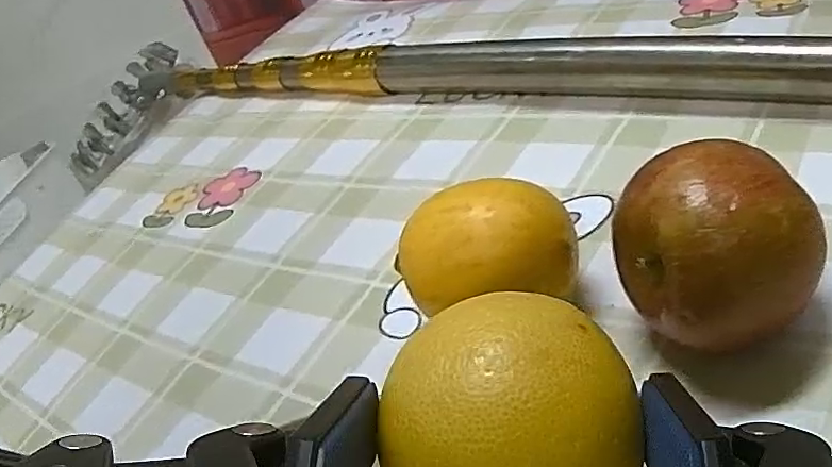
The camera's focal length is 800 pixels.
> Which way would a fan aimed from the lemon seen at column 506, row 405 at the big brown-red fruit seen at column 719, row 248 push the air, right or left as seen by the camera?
right
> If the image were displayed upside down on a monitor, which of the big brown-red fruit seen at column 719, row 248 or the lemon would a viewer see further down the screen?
the big brown-red fruit
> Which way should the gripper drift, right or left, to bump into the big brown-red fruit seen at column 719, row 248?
right
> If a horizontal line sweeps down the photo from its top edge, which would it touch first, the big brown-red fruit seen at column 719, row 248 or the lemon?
the big brown-red fruit
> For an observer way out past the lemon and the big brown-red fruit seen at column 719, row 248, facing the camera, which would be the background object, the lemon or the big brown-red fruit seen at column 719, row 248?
the lemon
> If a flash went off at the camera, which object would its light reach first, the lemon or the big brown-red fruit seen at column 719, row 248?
the lemon
